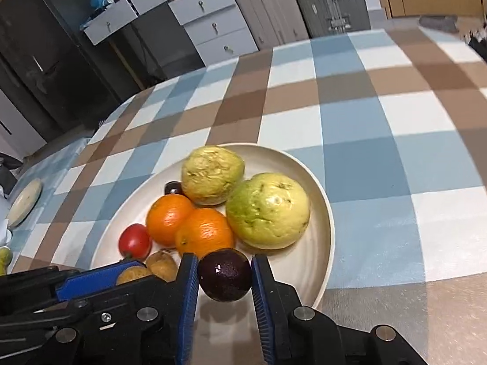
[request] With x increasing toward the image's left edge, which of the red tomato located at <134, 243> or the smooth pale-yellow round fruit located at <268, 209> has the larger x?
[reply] the red tomato
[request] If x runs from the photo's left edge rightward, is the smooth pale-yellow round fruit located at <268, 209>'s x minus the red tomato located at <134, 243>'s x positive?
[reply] yes
